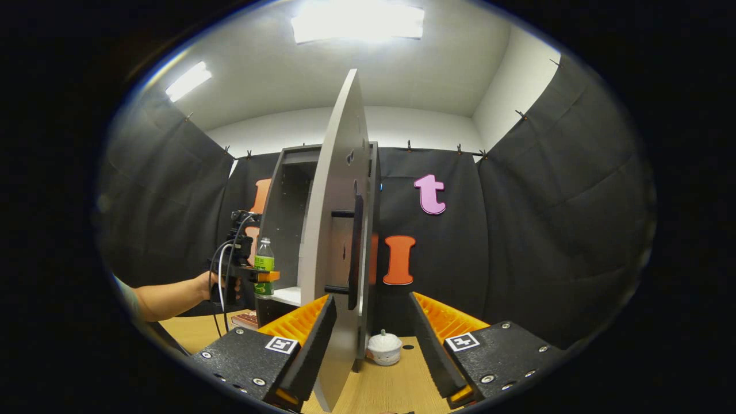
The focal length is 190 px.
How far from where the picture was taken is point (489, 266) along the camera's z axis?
713 millimetres

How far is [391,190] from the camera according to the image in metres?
0.884

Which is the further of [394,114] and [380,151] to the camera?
[394,114]

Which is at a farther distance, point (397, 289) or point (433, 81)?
point (433, 81)

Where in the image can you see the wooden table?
[397,391]

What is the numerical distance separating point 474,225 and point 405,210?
1.141 ft

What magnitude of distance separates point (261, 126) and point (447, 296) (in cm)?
248.1

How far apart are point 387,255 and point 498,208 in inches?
23.56

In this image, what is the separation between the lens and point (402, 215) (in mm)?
835

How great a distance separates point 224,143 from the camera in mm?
1555

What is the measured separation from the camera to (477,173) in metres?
0.865

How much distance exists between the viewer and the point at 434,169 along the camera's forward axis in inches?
35.48

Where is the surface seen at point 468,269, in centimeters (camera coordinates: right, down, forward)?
(45.1, 30.0, 71.1)

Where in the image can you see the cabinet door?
[336, 241]

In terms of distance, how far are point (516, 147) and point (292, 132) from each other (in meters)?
1.958

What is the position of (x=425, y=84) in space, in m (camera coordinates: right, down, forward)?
(0.618, -1.578, 1.494)

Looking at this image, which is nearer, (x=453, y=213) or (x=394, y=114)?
(x=453, y=213)

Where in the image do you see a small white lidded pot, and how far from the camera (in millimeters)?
(384, 348), 315 millimeters

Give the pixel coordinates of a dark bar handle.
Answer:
[356, 253]

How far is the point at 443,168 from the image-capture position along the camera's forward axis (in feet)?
2.955

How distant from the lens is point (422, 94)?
164.9cm
